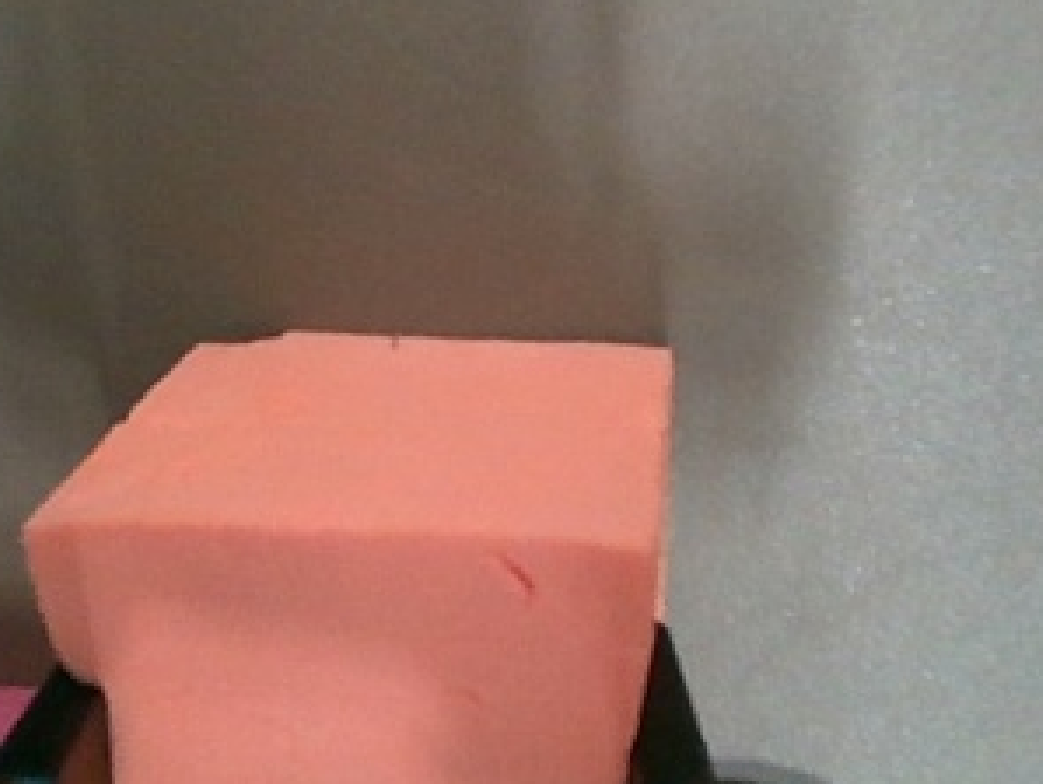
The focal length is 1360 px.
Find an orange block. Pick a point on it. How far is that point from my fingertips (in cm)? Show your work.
Where the fingertips would meet: pixel (377, 731), depth ~ 16.4 cm
Orange block: pixel (355, 568), depth ~ 12.7 cm
Forward = object depth - fingertip depth = 12.7 - 16.4 = -3.7 cm
Right of the fingertips ~ 0.0 cm
Down from the fingertips ~ -3.0 cm
Distance = sqrt(forward**2 + right**2 + down**2) = sqrt((-3.7)**2 + 0.0**2 + (-3.0)**2) = 4.8 cm
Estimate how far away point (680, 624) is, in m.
0.185
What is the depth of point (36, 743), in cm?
12.9
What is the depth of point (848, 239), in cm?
17.0
